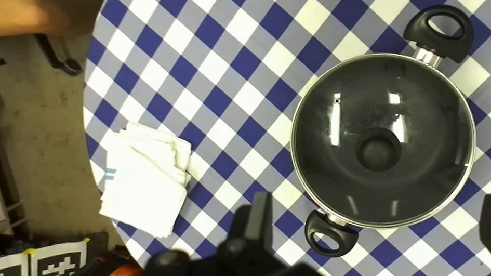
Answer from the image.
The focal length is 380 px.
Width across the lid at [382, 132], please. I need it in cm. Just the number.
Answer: 24.9
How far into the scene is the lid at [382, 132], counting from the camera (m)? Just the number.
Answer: 0.482
